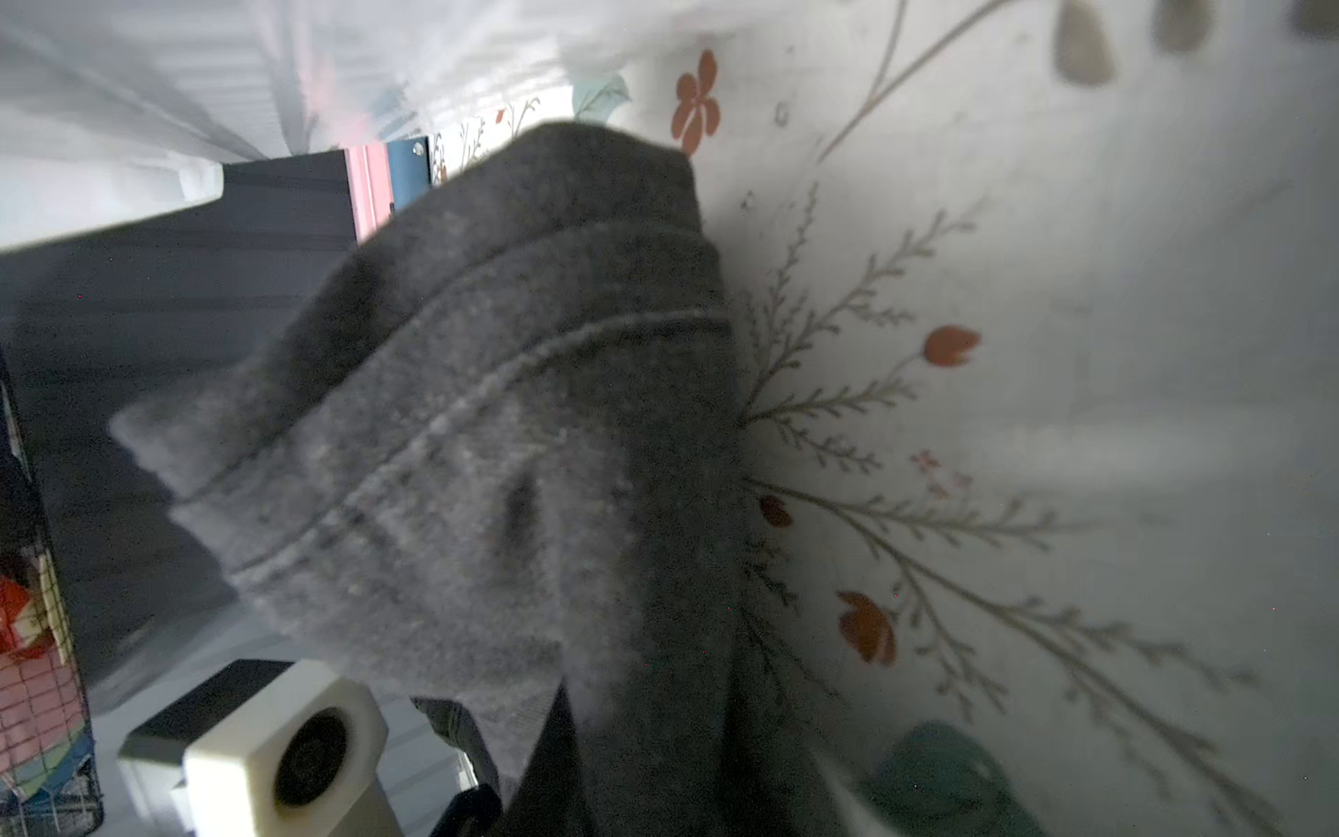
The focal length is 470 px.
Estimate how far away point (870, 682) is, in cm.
8.4
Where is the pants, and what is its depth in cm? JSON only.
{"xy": [472, 434], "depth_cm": 5.8}
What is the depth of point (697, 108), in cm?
9.5
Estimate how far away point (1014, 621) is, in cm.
6.2
